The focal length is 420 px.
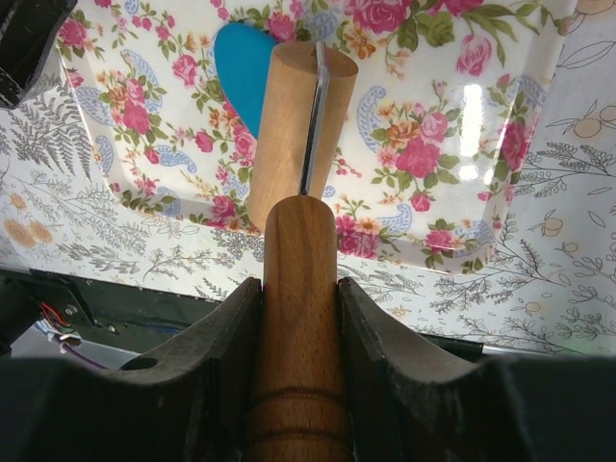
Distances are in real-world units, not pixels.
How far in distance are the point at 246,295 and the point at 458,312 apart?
0.24 m

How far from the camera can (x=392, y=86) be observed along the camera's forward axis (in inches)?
9.12

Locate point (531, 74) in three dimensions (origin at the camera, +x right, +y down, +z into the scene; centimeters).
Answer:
(11.1, -7.8, 20.8)

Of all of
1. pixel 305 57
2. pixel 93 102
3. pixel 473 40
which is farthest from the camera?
pixel 93 102

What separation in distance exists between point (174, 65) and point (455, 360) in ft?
0.85

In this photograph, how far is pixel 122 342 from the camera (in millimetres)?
524

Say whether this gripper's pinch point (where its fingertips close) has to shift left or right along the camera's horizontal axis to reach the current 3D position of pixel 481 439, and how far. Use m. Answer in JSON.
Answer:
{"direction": "right", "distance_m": 0.017}

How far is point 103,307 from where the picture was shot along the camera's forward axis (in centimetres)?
49.4

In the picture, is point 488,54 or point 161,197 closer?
point 488,54

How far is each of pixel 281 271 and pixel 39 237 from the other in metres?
0.43

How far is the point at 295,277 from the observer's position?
0.411 feet

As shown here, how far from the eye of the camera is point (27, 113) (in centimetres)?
34.5

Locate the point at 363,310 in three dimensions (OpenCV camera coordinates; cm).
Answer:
(1.4, 2.0, 10.7)

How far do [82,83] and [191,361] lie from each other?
298mm

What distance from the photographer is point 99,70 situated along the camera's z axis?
11.53 inches

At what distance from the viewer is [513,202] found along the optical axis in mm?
249

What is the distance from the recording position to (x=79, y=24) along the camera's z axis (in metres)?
0.28

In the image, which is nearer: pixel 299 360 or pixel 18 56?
pixel 299 360

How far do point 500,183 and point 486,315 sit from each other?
0.11m

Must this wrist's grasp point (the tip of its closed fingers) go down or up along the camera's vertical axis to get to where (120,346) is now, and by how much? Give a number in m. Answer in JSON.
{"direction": "down", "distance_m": 0.132}

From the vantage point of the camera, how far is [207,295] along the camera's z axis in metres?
0.41

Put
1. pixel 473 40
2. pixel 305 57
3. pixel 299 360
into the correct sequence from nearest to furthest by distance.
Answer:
pixel 299 360 < pixel 305 57 < pixel 473 40

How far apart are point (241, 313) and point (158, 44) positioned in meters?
0.23

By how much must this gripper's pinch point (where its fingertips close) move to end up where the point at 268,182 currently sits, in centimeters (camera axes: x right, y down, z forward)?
(-1.6, -4.4, 5.6)

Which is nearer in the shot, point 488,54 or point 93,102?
point 488,54

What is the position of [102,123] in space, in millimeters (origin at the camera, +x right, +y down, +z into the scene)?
(-159, -83, 318)

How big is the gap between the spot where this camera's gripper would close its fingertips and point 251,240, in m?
0.20
